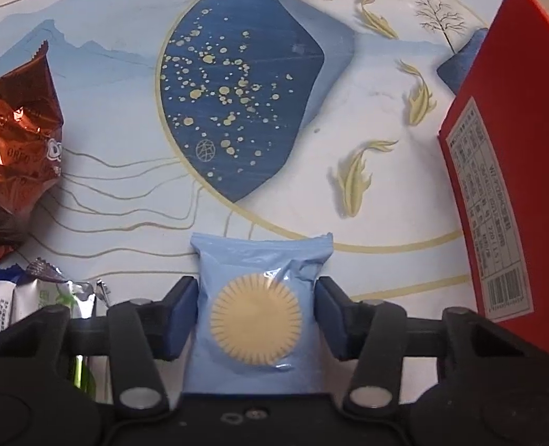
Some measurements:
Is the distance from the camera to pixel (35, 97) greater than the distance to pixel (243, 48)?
no
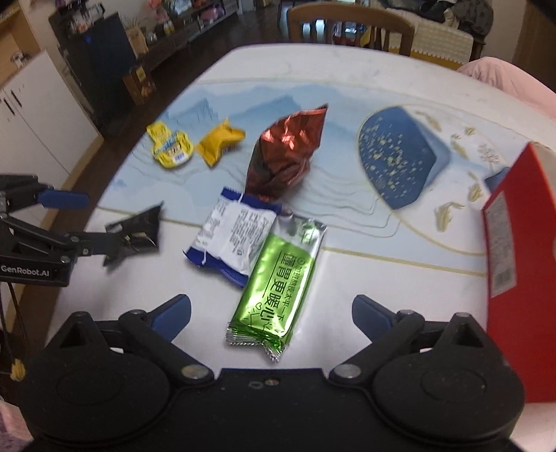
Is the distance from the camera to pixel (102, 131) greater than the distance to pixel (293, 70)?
yes
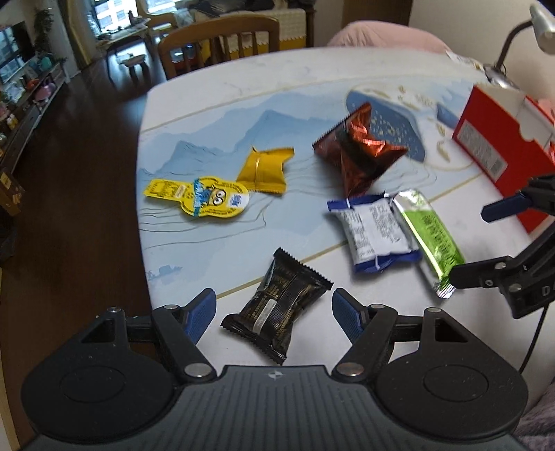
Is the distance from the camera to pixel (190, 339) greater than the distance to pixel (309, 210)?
no
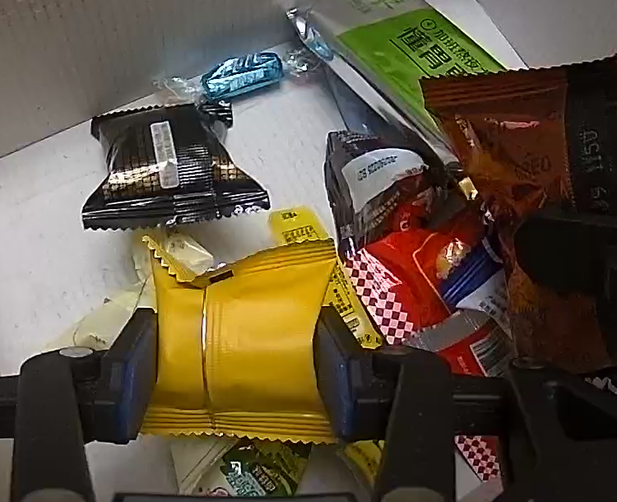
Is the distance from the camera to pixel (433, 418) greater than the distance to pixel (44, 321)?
no
